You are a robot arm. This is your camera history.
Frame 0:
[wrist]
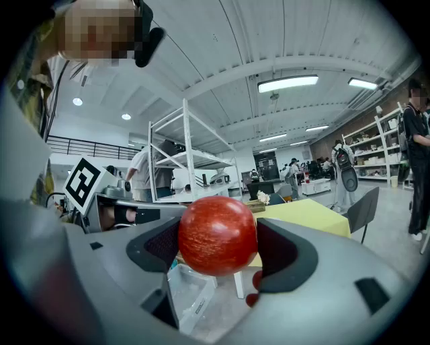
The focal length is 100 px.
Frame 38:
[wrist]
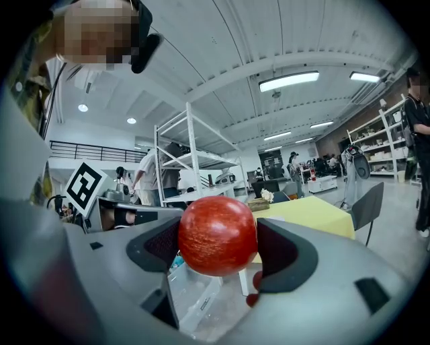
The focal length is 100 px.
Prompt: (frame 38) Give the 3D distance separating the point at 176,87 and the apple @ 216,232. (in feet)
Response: 7.4

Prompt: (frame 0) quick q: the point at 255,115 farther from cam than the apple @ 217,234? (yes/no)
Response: Yes.

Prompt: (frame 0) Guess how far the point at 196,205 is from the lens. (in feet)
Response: 0.3

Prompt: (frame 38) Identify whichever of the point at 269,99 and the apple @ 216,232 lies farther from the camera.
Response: point at 269,99

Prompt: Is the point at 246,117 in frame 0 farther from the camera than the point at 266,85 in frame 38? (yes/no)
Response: Yes.

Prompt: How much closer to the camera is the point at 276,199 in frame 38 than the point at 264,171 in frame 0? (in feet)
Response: 13.5

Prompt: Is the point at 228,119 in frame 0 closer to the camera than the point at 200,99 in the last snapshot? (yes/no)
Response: No.

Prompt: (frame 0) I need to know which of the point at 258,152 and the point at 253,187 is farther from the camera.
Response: point at 258,152

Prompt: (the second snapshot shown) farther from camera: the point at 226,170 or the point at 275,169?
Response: point at 275,169

